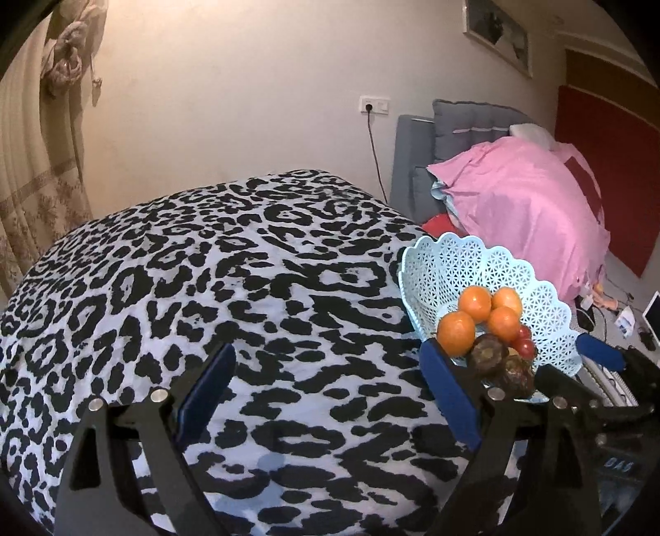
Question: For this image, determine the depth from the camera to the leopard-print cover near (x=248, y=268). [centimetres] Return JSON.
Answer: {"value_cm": 28.9}

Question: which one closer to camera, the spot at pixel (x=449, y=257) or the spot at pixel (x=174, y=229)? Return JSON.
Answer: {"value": "spot at pixel (x=449, y=257)"}

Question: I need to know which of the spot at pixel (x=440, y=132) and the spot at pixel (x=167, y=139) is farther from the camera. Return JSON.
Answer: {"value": "spot at pixel (x=440, y=132)"}

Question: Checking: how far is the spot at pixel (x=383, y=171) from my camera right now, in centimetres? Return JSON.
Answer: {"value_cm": 137.7}

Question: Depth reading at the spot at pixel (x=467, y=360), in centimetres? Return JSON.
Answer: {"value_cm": 19.1}

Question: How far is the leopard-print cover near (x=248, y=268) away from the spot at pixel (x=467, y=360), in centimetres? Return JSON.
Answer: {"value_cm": 25.2}

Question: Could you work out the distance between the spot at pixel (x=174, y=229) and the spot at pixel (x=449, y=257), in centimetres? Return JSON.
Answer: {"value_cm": 40.5}

